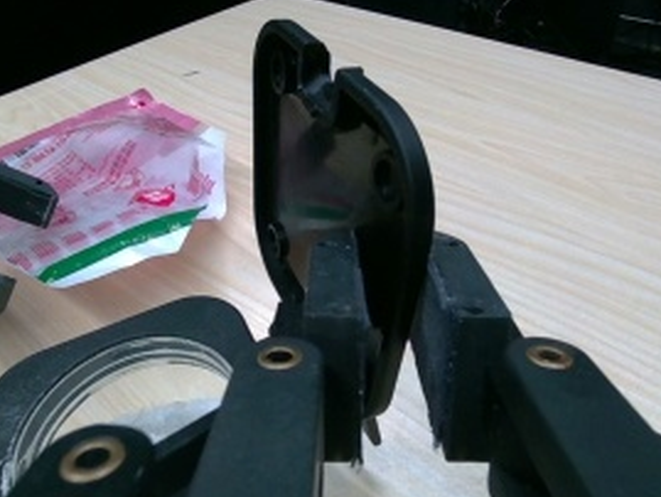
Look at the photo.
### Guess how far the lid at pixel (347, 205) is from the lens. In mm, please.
88

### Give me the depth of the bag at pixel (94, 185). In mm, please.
309

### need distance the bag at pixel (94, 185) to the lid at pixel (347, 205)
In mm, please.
263

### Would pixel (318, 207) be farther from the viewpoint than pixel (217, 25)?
No.

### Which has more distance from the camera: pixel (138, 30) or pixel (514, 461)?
pixel (138, 30)

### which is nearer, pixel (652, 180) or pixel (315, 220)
pixel (315, 220)

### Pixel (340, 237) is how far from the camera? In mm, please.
94

